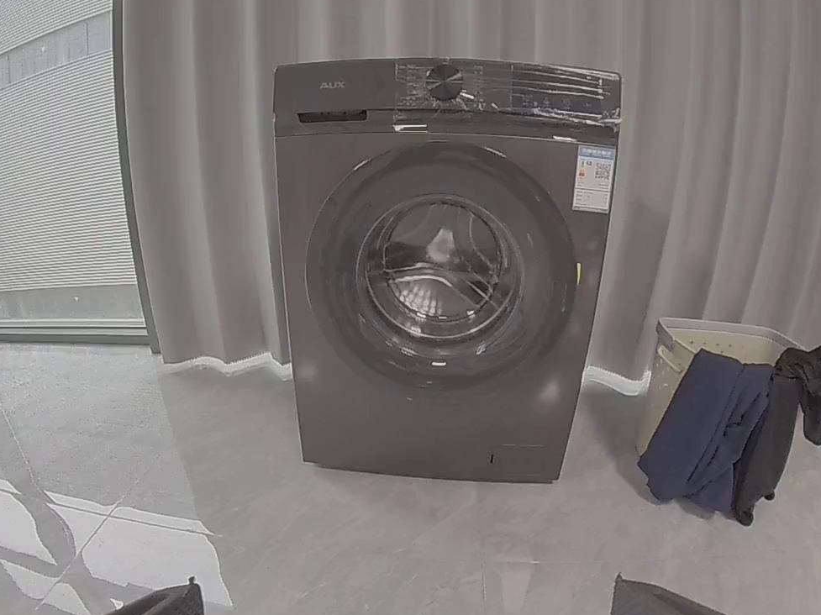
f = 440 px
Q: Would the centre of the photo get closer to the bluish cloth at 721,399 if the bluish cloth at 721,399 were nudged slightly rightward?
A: no
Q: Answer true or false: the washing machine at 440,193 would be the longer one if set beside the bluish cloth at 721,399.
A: true
